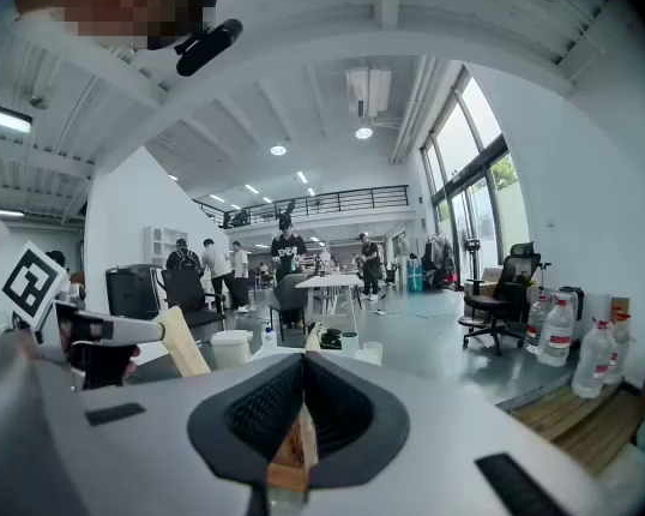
distance between the spot at x=230, y=185 and the cup at x=350, y=343: 25.8ft.
farther item, the spot at x=323, y=205 vs the cup at x=350, y=343: The spot at x=323, y=205.
distance camera to the spot at x=296, y=322: 8.3ft.
farther from camera (the spot at x=230, y=185 vs the spot at x=294, y=267): The spot at x=230, y=185.
distance from camera to the spot at x=223, y=183: 21.8ft.
